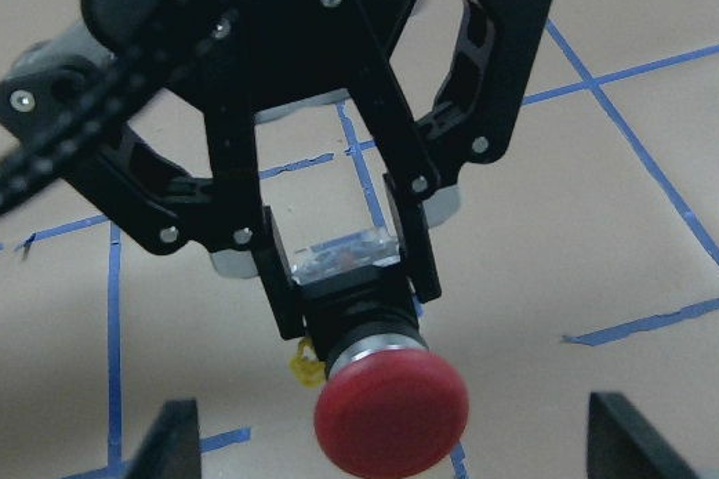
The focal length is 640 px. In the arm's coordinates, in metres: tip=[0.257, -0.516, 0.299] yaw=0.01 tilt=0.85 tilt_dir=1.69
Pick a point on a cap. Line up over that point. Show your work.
Cap: pixel (389, 409)
Going straight down, the gripper lands at: (389, 412)
Gap right in the picture ≈ 0.001 m
Gap up in the picture ≈ -0.001 m
Picture right, in the arm's axes = (cos(yaw), sin(yaw)) = (cos(0.01), sin(0.01)) = (1.000, 0.010)
Picture up, in the arm's axes = (-sin(yaw), cos(yaw)) = (-0.010, 1.000)
Move = gap right × picture right + gap up × picture up = 0.001 × (1.000, 0.010) + (-0.001) × (-0.010, 1.000) = (0.001, -0.001) m
Target = tip + move = (0.257, -0.516) + (0.001, -0.001) = (0.258, -0.517) m
Distance to move = √(0.001² + (-0.001)²) = 0.001 m
Lined up to begin with (within 0.02 m)? 0.001 < 0.02, so yes
